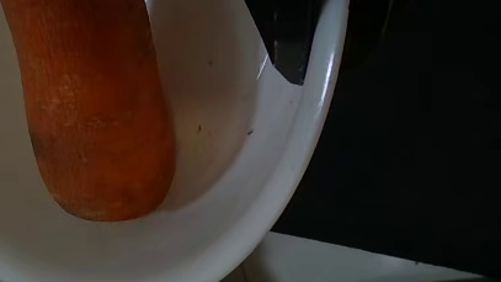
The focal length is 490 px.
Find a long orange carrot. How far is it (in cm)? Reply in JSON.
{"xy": [79, 20], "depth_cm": 10.1}
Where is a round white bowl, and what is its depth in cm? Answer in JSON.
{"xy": [190, 255], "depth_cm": 10.5}
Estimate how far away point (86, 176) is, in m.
0.118
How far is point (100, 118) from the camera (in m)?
0.111
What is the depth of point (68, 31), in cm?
10.1
